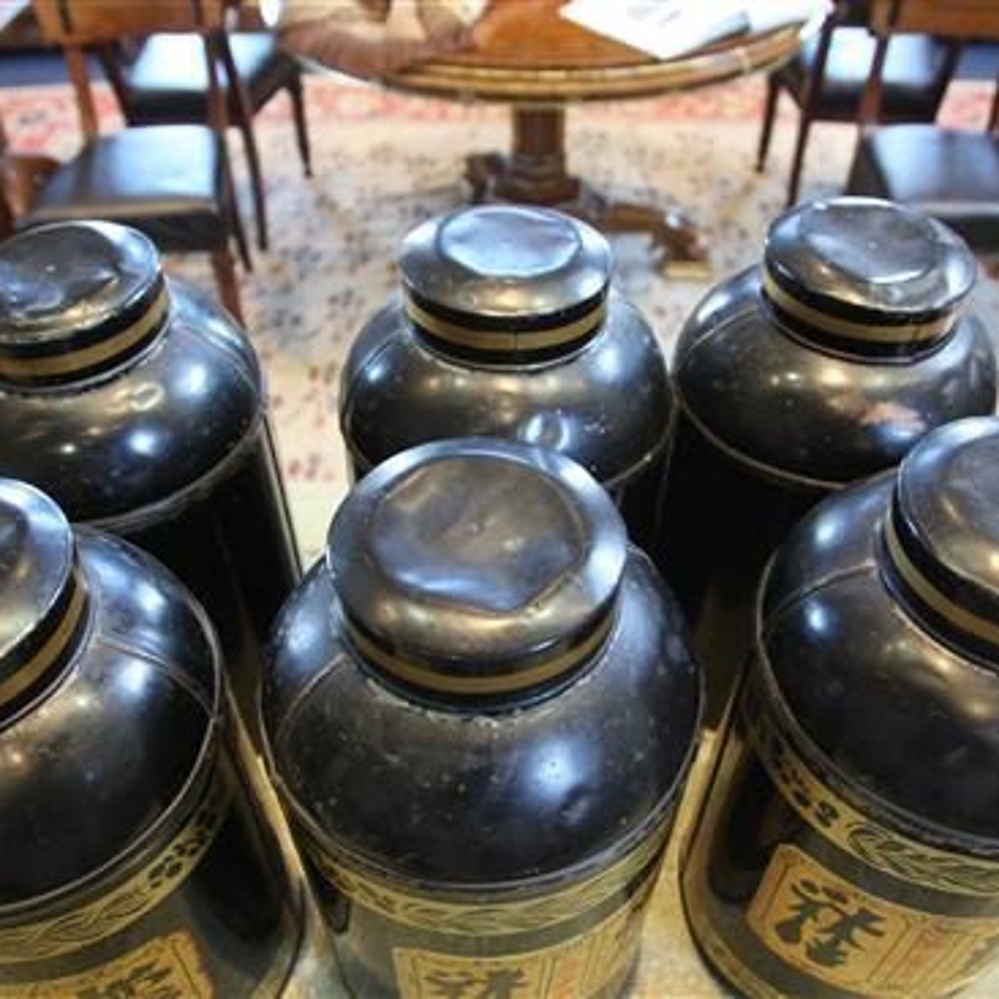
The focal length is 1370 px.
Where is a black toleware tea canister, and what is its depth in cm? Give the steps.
Position in the image: (809, 396)
Opposite edges: (711, 722), (918, 216)
Size in pixels = sqrt((918 - 711)**2 + (722 - 216)**2) = 547 px
True size ~ 37.6 cm
Distance from the camera = focal length * true size / size in pixels = 1370 * 37.6 / 547 = 94.2 cm
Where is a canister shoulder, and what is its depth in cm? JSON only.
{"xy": [23, 763], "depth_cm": 75.0}
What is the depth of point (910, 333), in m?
0.901
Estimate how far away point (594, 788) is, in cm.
75.4
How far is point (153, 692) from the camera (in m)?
0.803
